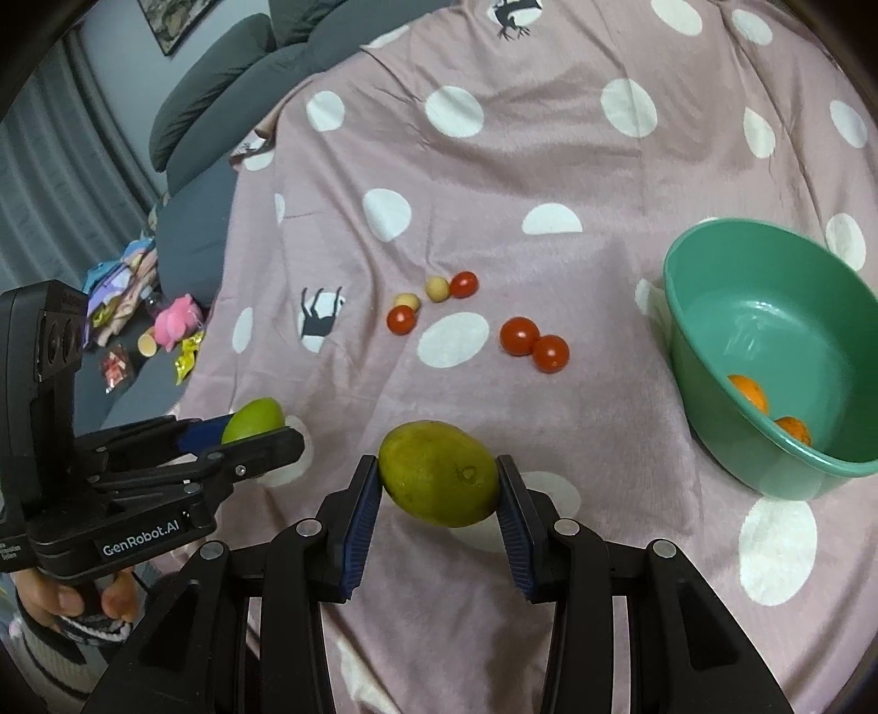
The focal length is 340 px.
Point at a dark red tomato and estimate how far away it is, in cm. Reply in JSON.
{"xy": [519, 333], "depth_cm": 25.2}
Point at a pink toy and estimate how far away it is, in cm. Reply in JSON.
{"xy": [175, 323], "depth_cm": 60.2}
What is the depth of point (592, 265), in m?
0.278
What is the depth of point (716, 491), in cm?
13.5
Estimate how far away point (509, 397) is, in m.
0.241
